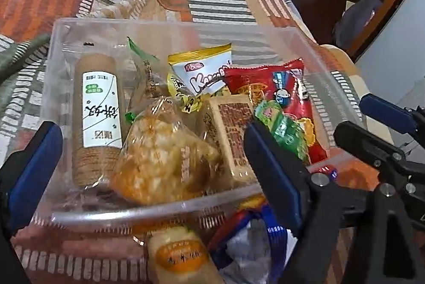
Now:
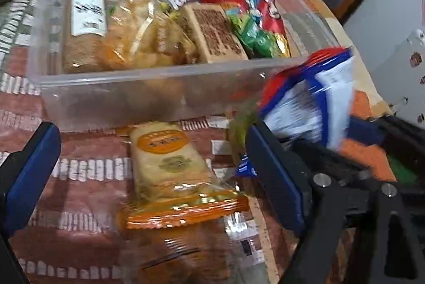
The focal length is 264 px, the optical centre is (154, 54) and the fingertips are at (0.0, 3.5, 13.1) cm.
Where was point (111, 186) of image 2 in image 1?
out of view
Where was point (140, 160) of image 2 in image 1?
[160, 280]
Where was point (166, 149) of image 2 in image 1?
[186, 268]
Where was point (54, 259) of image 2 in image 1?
out of view
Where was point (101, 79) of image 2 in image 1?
[117, 217]
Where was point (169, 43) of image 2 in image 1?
[191, 162]
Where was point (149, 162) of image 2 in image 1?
out of view
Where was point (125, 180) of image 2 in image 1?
[140, 282]
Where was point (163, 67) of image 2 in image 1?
[184, 200]
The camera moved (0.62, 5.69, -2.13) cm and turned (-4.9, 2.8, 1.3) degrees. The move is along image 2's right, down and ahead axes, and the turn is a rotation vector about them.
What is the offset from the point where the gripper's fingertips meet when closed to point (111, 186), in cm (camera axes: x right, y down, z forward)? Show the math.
Same point in image 1: out of view, so can't triangulate
Depth by eye: about 15.8 cm
Right of the camera: about -2.9 cm
Down from the camera: about 8.8 cm
From the fingertips = (right, down, depth) - fingertips = (-2.9, 8.8, 15.8) - (0.0, 3.5, 13.1) = (-2.9, 5.3, 2.7) cm
Between the fingers? no
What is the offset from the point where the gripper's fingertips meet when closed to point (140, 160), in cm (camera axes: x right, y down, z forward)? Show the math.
Same point in image 1: (160, 280)
Lens distortion: too large to triangulate
Depth by eye: about 13.8 cm
Right of the camera: about -0.7 cm
Down from the camera: about 5.9 cm
From the fingertips = (right, down, depth) - fingertips = (-0.7, 5.9, 13.8) - (0.0, 3.5, 13.1) = (-0.7, 2.4, 0.7) cm
Between the fingers? no
